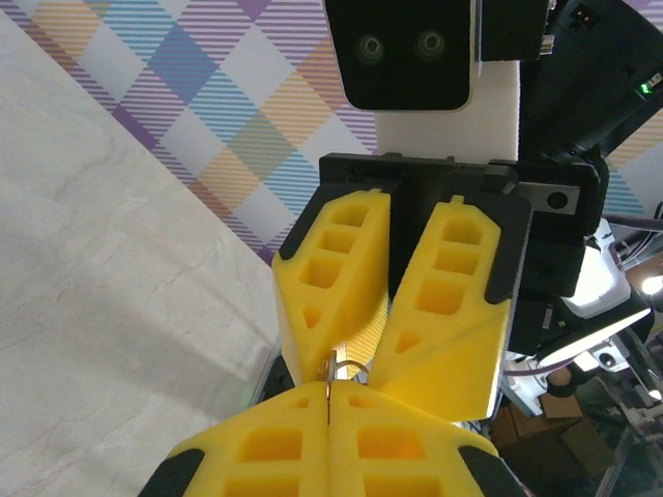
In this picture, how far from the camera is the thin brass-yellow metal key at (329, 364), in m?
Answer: 0.097 m
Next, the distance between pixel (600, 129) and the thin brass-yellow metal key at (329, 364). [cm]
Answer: 16.0 cm
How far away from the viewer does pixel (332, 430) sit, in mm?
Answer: 68 mm
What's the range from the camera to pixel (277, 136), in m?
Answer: 0.675 m
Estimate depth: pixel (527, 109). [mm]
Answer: 180 mm
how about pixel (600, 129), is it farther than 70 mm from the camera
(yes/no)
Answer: yes
